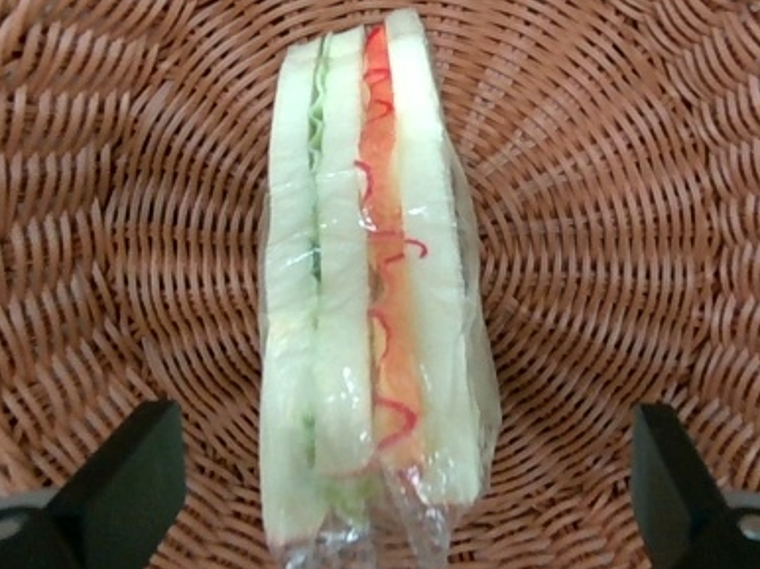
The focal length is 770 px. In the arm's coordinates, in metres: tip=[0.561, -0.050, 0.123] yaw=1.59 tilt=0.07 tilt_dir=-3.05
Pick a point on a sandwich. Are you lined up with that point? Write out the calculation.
Sandwich: pixel (371, 302)
Going straight down, the gripper lands at: (416, 398)
Error right in the image: about -0.011 m
Error up in the image: about 0.020 m
Image right, in the arm's axes = (cos(yaw), sin(yaw)) = (cos(1.59), sin(1.59)) = (-0.019, 1.000)
Image up, in the arm's axes = (-sin(yaw), cos(yaw)) = (-1.000, -0.019)
Move = error right * image right + error up * image up = -0.011 * (-0.019, 1.000) + 0.020 * (-1.000, -0.019) = (-0.020, -0.011) m
New position = tip + move = (0.561, -0.050) + (-0.020, -0.011) = (0.541, -0.061) m
Length of the move = sqrt((-0.020)^2 + (-0.011)^2) = 0.023 m
Lined up (within 0.02 m)? 0.023 >= 0.02, so no
